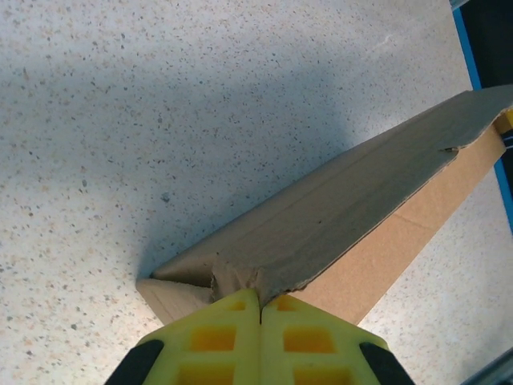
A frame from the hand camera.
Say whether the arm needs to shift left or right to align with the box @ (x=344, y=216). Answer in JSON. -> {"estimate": "right"}
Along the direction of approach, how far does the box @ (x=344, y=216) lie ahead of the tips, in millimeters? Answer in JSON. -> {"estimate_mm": 45}
